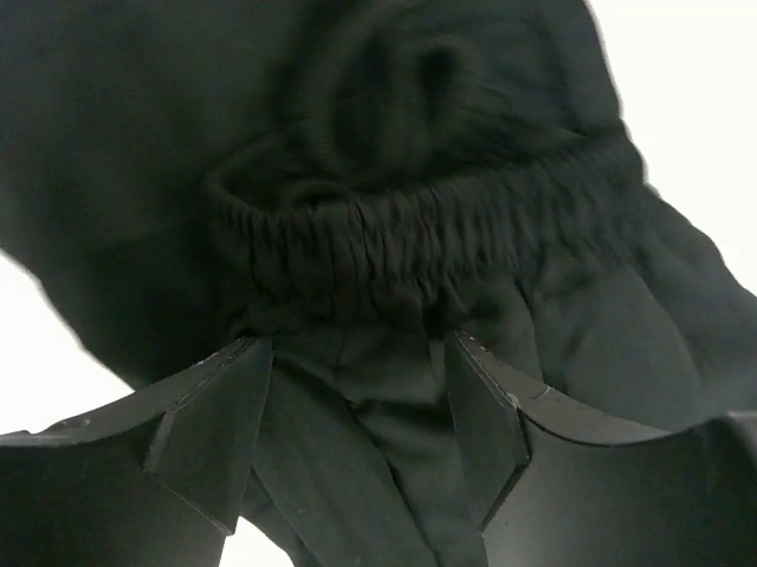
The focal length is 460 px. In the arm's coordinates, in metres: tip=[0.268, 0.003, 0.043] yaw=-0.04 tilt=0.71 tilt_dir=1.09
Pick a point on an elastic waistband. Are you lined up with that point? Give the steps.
Elastic waistband: pixel (413, 236)
Where the gripper would land, going straight down: (363, 340)
Gap right in the picture ≈ 0.016 m
Gap up in the picture ≈ 0.033 m
Picture right, in the arm's axes = (cos(yaw), sin(yaw)) = (cos(-0.04), sin(-0.04)) = (0.999, -0.040)
Picture up, in the arm's axes = (-sin(yaw), cos(yaw)) = (0.040, 0.999)
Move = gap right × picture right + gap up × picture up = 0.016 × (0.999, -0.040) + 0.033 × (0.040, 0.999) = (0.017, 0.032) m
New position = tip + move = (0.268, 0.003) + (0.017, 0.032) = (0.285, 0.035) m
Length of the move = √(0.017² + 0.032²) = 0.036 m
Lined up (within 0.02 m)? 0.036 ≥ 0.02, so no
